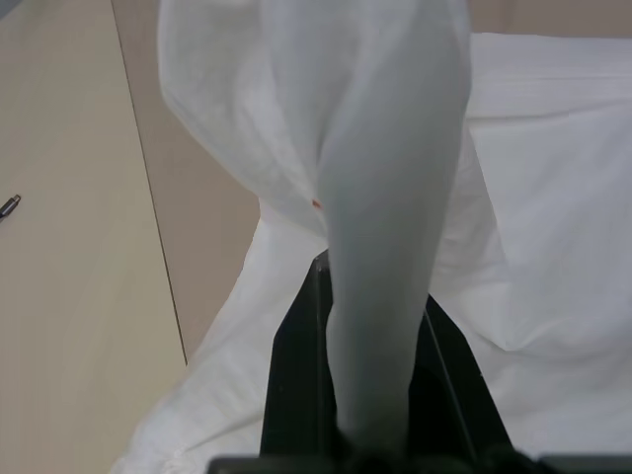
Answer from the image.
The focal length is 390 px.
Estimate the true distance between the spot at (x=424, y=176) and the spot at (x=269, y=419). approx. 0.050 metres
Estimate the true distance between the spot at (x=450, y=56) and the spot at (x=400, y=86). approx. 0.013 metres
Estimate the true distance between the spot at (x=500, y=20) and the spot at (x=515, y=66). approx. 0.039 metres
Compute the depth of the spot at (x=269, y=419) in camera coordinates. approx. 0.061 metres
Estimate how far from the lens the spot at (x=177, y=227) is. approx. 0.300 metres
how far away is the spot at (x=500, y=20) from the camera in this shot approx. 0.248 metres
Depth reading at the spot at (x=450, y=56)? approx. 0.072 metres
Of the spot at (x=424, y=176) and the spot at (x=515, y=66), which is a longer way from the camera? the spot at (x=515, y=66)
